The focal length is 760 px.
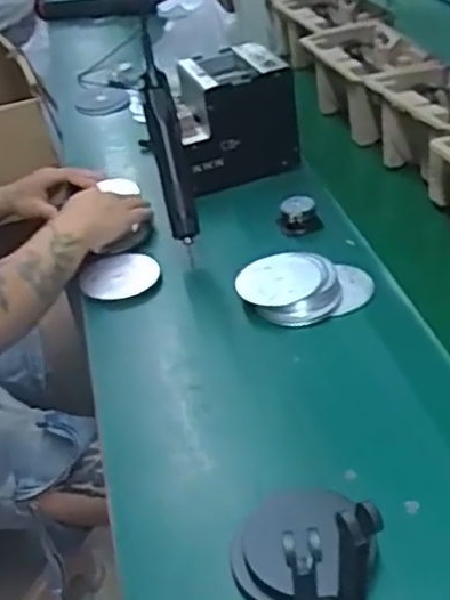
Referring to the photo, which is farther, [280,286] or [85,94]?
[85,94]

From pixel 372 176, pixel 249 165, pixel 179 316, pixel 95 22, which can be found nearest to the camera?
pixel 179 316

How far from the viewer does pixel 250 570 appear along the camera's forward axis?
54.3cm

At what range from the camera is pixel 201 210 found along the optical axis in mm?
1047

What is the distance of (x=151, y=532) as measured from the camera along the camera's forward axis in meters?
0.60

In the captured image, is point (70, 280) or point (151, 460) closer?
point (151, 460)

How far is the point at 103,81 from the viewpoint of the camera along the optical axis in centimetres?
151.8

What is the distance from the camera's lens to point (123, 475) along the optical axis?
0.67 meters

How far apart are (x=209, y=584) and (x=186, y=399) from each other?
0.23 m

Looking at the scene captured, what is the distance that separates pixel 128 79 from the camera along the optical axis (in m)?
1.50

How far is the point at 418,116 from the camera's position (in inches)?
38.33

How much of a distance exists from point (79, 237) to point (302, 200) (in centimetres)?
28.1

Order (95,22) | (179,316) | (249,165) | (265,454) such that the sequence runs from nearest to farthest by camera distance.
(265,454), (179,316), (249,165), (95,22)

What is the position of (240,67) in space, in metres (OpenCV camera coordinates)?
(0.022, -0.319, 1.074)

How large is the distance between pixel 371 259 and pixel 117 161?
46.4 centimetres

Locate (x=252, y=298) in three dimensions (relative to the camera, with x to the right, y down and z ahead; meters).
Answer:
(0.031, -0.001, 0.828)

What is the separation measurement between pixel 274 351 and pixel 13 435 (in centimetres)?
38.5

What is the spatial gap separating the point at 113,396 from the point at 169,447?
0.379 ft

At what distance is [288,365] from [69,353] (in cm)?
63.2

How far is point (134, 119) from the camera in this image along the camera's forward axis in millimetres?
1334

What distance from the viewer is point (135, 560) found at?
1.926ft

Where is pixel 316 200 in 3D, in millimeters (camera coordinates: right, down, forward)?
(116, -125, 966)

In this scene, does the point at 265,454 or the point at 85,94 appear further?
the point at 85,94
